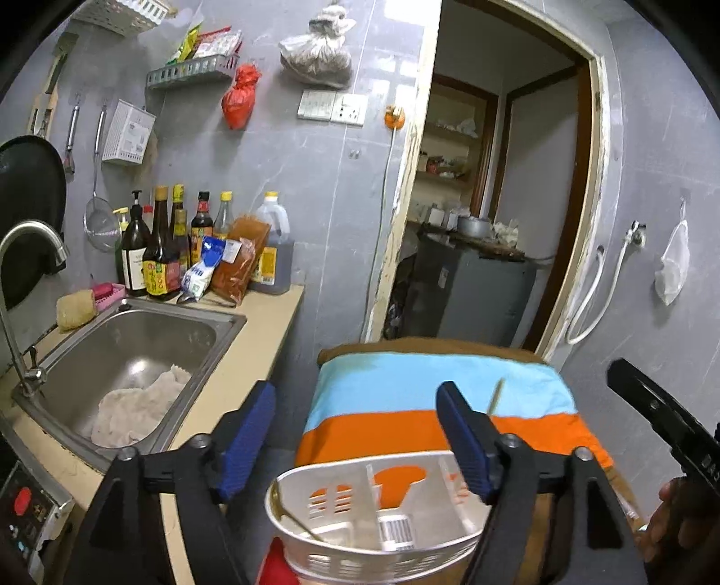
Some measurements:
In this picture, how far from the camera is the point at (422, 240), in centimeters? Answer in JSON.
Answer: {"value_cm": 154.3}
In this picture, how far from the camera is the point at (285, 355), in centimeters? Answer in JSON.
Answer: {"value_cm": 86.3}
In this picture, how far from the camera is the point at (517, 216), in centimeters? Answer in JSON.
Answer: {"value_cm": 140.4}
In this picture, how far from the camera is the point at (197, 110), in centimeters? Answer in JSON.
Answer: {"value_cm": 53.0}
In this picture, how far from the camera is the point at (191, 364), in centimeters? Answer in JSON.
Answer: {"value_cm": 54.0}
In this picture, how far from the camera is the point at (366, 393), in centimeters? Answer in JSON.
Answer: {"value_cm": 39.5}
